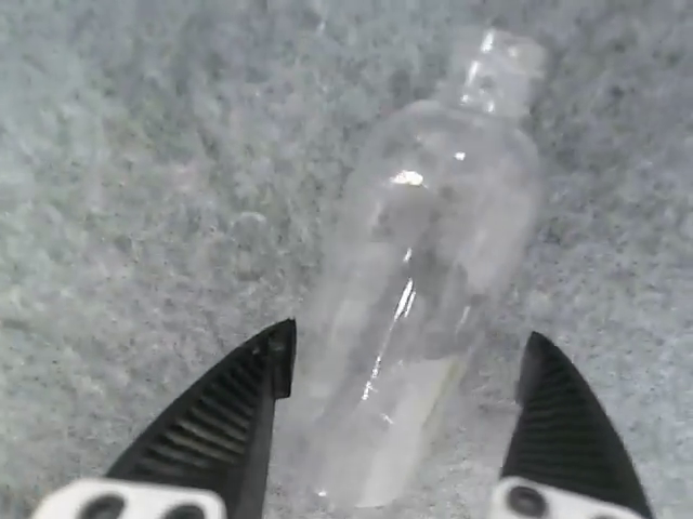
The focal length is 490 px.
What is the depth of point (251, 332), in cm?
15.1
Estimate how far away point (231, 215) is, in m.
0.136
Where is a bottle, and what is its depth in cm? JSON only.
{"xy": [427, 243], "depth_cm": 13.0}
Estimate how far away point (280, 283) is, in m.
0.144
